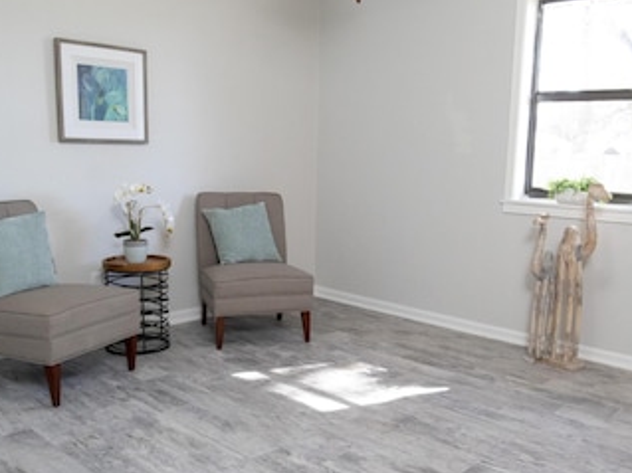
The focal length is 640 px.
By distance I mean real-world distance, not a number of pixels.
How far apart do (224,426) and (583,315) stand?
233 centimetres

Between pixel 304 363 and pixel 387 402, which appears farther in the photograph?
pixel 304 363

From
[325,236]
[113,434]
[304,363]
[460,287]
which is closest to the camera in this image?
[113,434]

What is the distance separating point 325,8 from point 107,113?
6.92ft

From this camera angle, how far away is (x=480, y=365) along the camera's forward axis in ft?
12.5

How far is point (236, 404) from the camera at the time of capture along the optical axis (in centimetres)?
314

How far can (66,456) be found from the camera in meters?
2.60

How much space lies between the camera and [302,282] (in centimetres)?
418

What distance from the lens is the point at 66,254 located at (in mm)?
4037

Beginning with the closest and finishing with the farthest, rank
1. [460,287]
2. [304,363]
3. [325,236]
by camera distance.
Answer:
[304,363]
[460,287]
[325,236]

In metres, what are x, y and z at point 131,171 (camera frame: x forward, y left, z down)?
(4.30, 1.21, -0.42)

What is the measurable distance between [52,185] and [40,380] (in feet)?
3.92

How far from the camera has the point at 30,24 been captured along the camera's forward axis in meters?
3.76

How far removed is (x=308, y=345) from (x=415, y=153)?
5.41 feet

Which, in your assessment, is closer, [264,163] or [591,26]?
[591,26]

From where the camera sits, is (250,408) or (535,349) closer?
(250,408)

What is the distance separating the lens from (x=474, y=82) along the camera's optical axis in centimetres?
437

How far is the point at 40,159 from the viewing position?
387 cm

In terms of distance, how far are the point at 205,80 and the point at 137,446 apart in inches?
110

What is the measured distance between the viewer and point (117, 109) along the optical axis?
4153 millimetres

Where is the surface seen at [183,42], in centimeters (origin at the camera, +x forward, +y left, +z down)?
(449, 90, -131)

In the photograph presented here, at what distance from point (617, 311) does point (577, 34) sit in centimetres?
173

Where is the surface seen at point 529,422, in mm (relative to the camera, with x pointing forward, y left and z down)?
(2972, -1018, 886)
